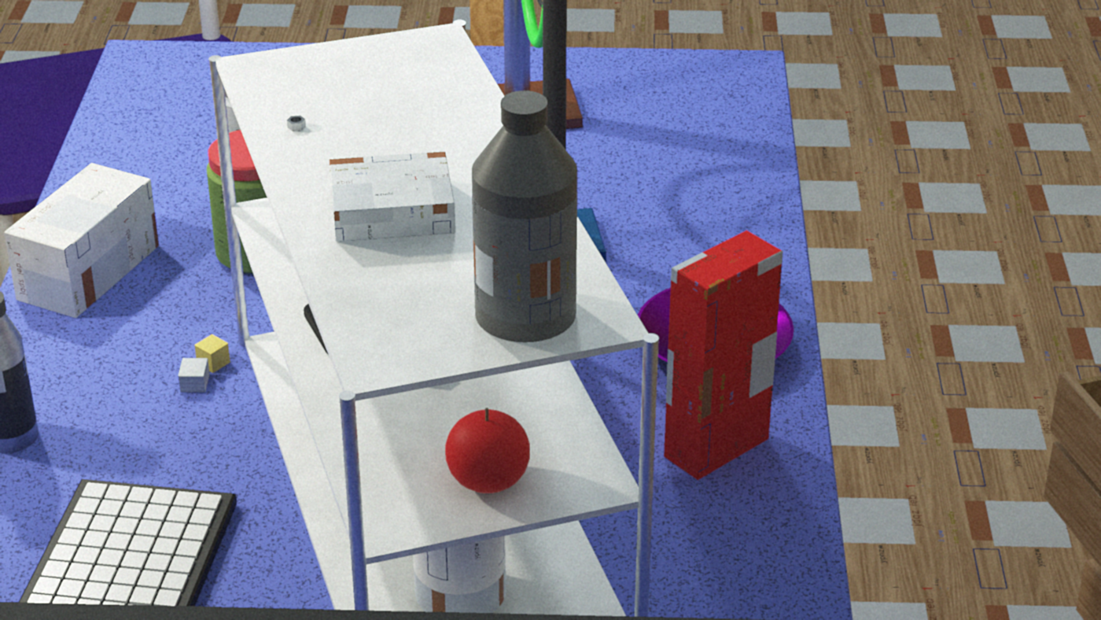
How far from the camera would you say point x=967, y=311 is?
The camera is 3.6 meters from point x=967, y=311.
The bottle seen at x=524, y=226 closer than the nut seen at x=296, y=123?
yes
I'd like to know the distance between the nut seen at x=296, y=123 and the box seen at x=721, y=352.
It's about 0.4 meters.
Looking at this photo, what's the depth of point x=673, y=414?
About 1.7 meters.
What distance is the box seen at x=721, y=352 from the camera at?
About 1.7 meters from the camera.
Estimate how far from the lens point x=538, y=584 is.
Point x=538, y=584 sits about 1.6 meters away.
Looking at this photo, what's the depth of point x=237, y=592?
I'd estimate 1.6 meters.
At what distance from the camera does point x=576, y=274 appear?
Looks like 1.5 meters.
